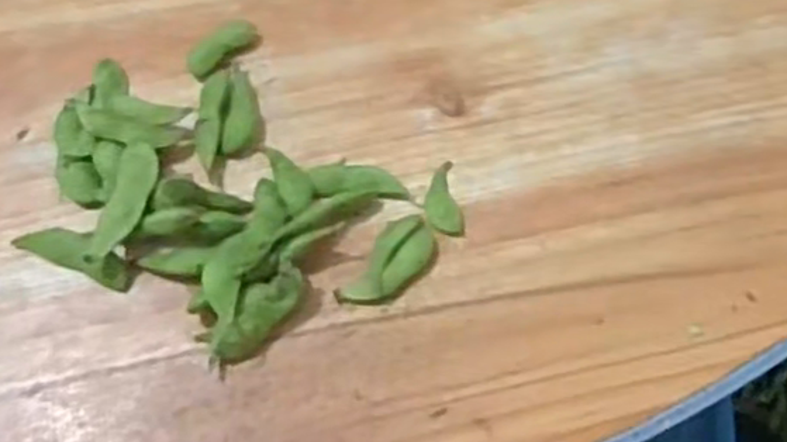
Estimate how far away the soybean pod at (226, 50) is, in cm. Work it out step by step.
Edges: (187, 69), (255, 26)
Real span ≈ 3.4 cm
Apparent span = √((255 − 187)² + (69 − 26)²) = 80 px
Focal length ≈ 880 px
Depth = focal length × real span ÷ apparent span = 880 × 3.4 ÷ 80 = 37.4 cm
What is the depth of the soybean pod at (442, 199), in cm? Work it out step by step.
Edges: (443, 162), (459, 237)
Real span ≈ 3.0 cm
Apparent span = √((459 − 443)² + (237 − 162)²) = 77 px
Depth = focal length × real span ÷ apparent span = 880 × 3.0 ÷ 77 = 34.3 cm
